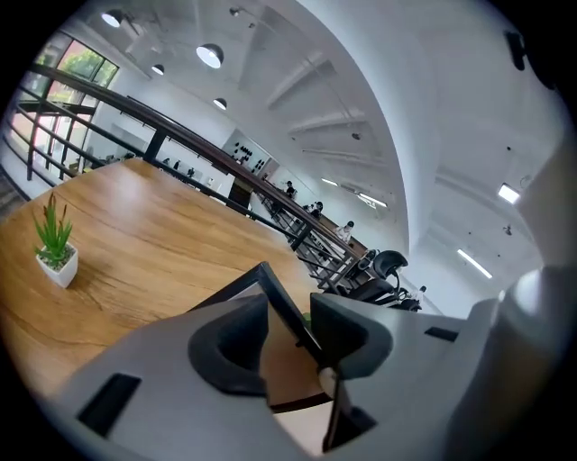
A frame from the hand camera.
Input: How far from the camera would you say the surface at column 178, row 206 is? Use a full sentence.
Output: The estimated depth of the surface at column 178, row 206 from the camera is 39.4 centimeters.
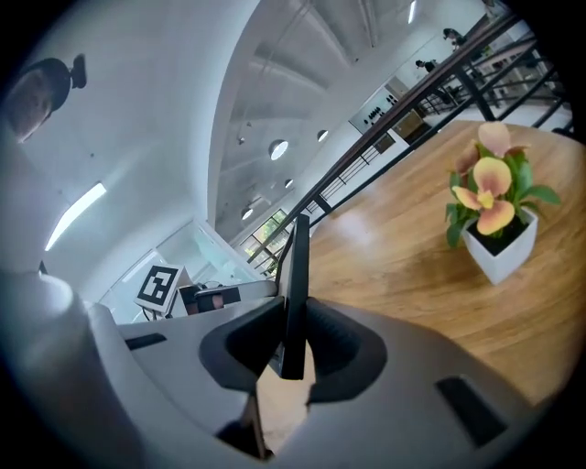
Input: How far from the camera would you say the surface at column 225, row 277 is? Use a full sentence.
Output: The estimated depth of the surface at column 225, row 277 from the camera is 324.6 centimeters.
